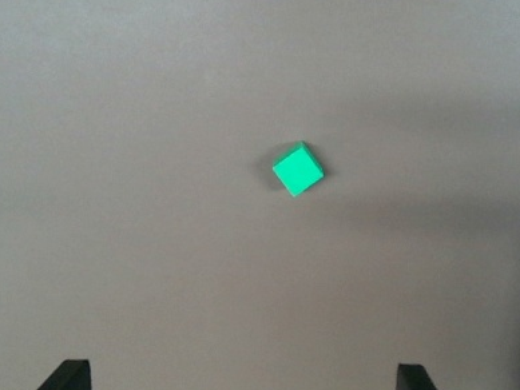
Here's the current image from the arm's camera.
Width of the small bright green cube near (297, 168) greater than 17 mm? Yep
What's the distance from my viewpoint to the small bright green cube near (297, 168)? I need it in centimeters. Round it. Approx. 49 cm
